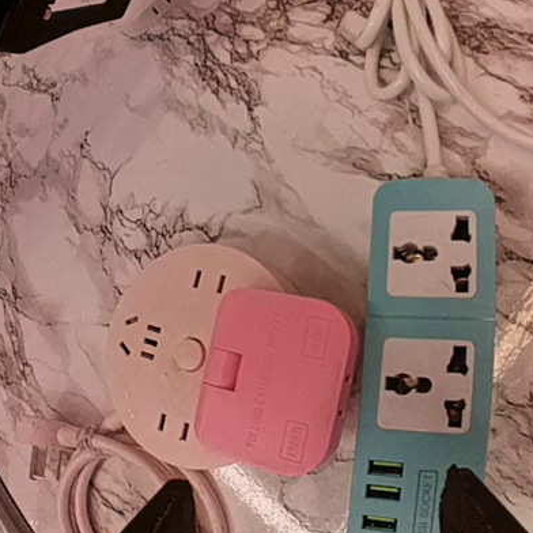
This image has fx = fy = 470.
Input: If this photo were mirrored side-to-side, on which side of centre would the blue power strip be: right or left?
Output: left
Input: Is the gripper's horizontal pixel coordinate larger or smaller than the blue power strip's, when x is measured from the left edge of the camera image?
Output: smaller
